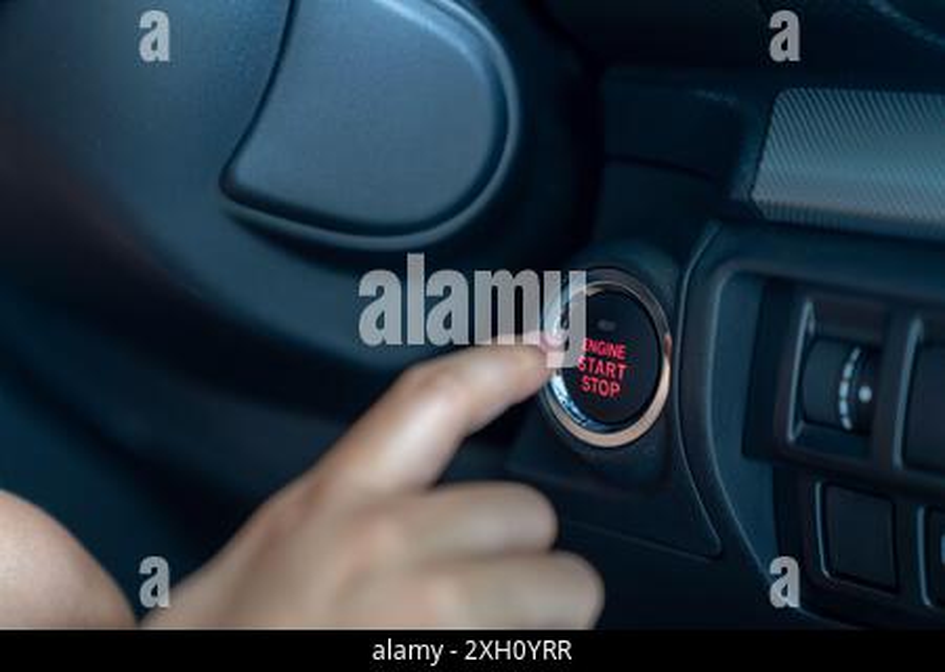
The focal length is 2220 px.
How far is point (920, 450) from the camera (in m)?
0.42
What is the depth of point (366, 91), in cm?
47.8
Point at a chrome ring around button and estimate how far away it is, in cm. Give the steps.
Position in the image: (557, 381)
Edges: (601, 446), (618, 269)
Span in pixels = √((618 - 601)² + (446 - 269)²) = 178 px
Physical span ≈ 3.8 cm
Distance = focal length × physical span / span in pixels = 2220 × 3.8 / 178 = 47.4 cm
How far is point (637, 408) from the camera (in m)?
0.47
